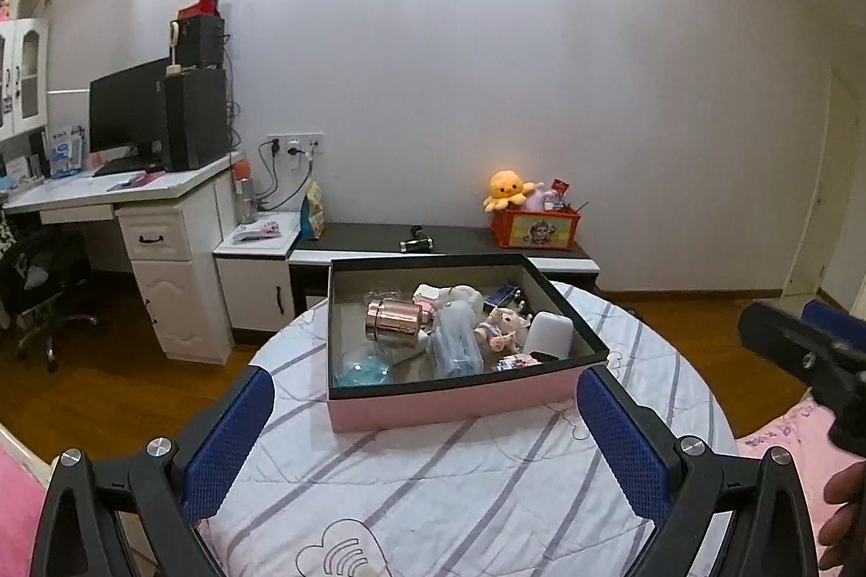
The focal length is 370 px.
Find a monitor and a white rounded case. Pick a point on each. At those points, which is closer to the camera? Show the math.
Monitor: pixel (127, 115), depth ~ 111.2 cm
White rounded case: pixel (548, 335), depth ~ 38.3 cm
Compare the depths: 38.3 < 111.2
Closer: white rounded case
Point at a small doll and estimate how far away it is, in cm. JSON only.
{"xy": [500, 326], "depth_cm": 41.0}
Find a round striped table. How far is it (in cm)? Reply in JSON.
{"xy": [461, 514], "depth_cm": 23.5}
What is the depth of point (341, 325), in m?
0.442
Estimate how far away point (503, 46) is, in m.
1.272
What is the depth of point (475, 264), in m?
0.524
